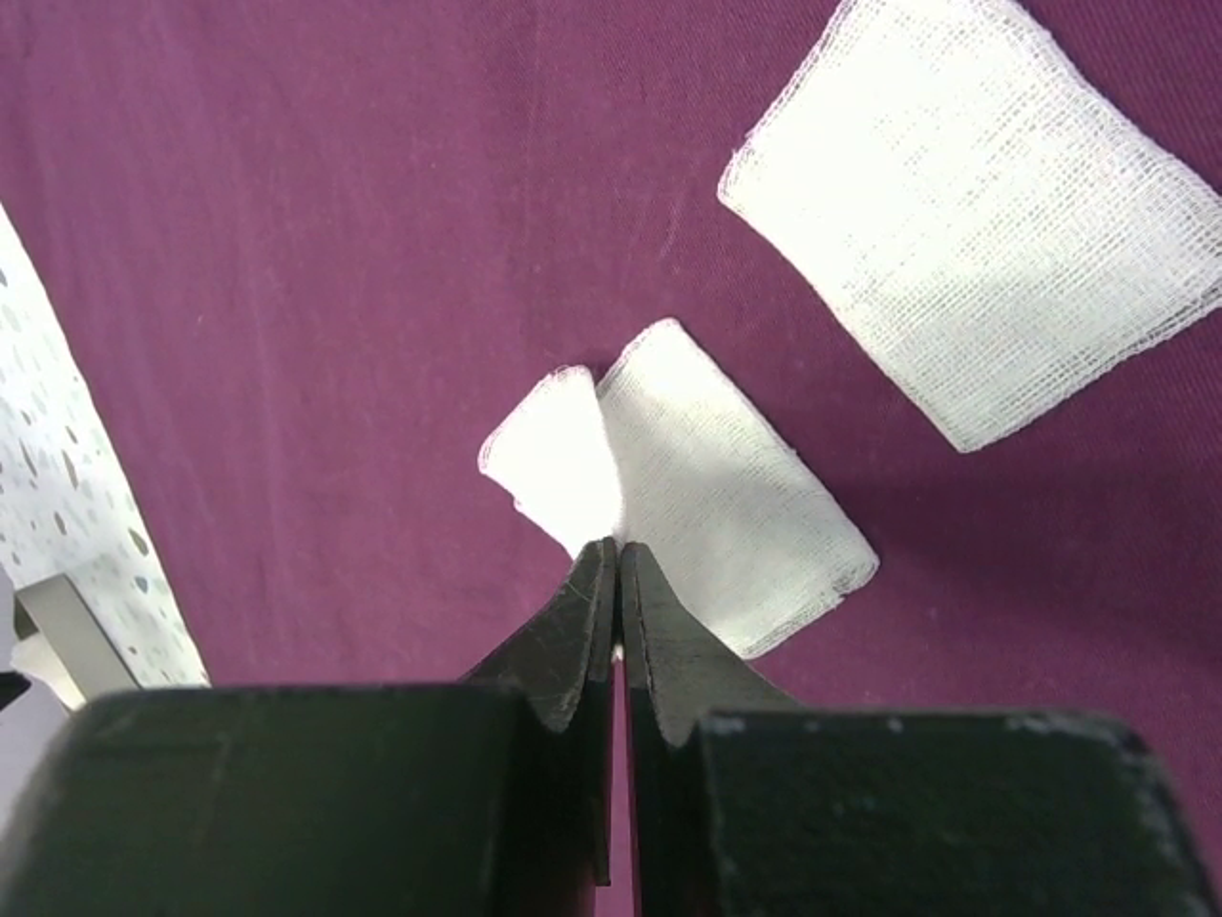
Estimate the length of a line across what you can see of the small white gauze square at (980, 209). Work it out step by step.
Physical size ≈ 6.8 cm
Opposite edges: (819, 40), (1122, 359)
Apparent size = √((1122 − 819)² + (359 − 40)²) = 440 px
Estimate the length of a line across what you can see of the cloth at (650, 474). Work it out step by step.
Physical size ≈ 8.0 cm
Opposite edges: (557, 372), (793, 632)
Apparent size = √((793 − 557)² + (632 − 372)²) = 351 px
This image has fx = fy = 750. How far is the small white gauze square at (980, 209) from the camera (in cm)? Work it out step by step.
Depth = focal length × physical size ÷ apparent size = 750 × 6.8 ÷ 440 = 11.6 cm
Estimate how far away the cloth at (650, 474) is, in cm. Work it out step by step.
Depth = focal length × physical size ÷ apparent size = 750 × 8.0 ÷ 351 = 17.1 cm
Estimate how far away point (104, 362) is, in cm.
33.4
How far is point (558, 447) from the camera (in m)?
0.183
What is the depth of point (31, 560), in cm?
57.1
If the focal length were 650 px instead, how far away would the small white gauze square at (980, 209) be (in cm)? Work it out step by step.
Depth = focal length × physical size ÷ apparent size = 650 × 6.8 ÷ 440 = 10.0 cm
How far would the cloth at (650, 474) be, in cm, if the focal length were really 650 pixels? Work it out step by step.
Depth = focal length × physical size ÷ apparent size = 650 × 8.0 ÷ 351 = 14.8 cm
